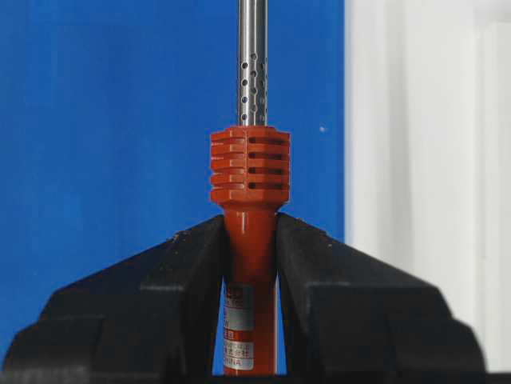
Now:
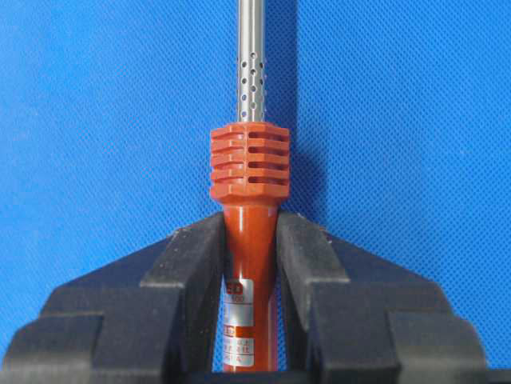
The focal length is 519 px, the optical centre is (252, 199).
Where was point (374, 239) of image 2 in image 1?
hidden
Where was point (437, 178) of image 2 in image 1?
hidden
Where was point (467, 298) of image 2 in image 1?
hidden
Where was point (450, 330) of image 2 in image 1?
on the gripper
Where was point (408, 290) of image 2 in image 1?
on the gripper
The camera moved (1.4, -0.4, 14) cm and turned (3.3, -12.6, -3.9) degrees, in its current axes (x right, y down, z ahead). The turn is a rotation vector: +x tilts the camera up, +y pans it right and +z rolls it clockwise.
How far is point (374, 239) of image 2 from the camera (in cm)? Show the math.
Same point in image 1: hidden, so can't triangulate
Depth ≈ 16.0 cm
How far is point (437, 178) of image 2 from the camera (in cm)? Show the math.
Same point in image 1: hidden, so can't triangulate
Depth ≈ 16.1 cm
